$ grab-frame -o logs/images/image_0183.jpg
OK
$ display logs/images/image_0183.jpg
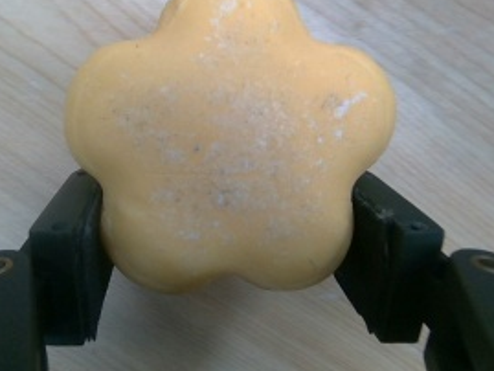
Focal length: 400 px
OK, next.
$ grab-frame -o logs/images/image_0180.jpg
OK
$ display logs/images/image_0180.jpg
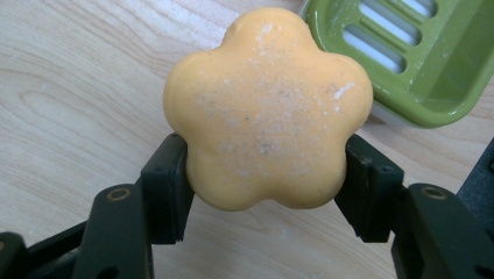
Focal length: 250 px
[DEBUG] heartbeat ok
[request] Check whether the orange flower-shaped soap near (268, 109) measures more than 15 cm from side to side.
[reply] no
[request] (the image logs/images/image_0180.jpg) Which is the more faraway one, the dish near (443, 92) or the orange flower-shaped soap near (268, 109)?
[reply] the dish
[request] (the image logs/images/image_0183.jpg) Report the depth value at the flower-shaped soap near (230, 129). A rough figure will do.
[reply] 7 cm
